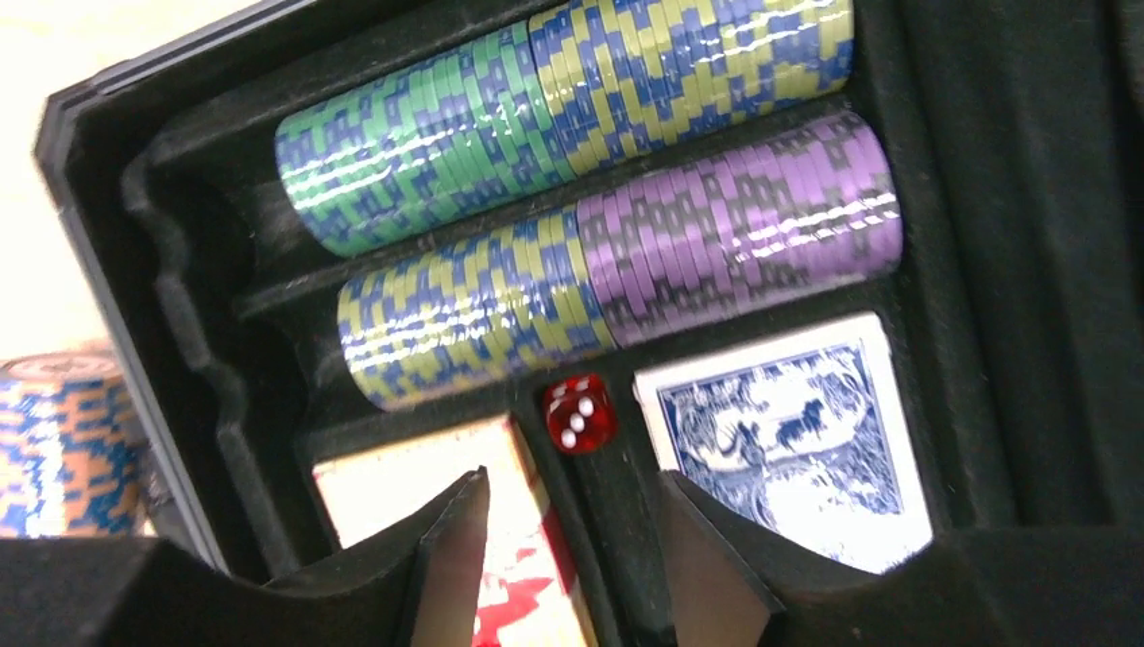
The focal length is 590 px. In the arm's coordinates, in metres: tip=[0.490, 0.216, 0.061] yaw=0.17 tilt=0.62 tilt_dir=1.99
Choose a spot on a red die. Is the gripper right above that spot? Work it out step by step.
Red die: at (578, 403)
Where the gripper would land: (585, 448)
Error right in the image: about -0.002 m
Error up in the image: about 0.013 m
Image right, in the arm's axes = (cos(yaw), sin(yaw)) = (cos(0.17), sin(0.17)) = (0.986, 0.169)
Image up, in the arm's axes = (-sin(yaw), cos(yaw)) = (-0.169, 0.986)
Move = error right * image right + error up * image up = -0.002 * (0.986, 0.169) + 0.013 * (-0.169, 0.986) = (-0.004, 0.012) m
Target = tip + move = (0.490, 0.216) + (-0.004, 0.012) = (0.486, 0.228) m
Length of the move = sqrt((-0.004)^2 + 0.012^2) = 0.013 m
Lined up (within 0.02 m)? 0.013 < 0.02, so yes
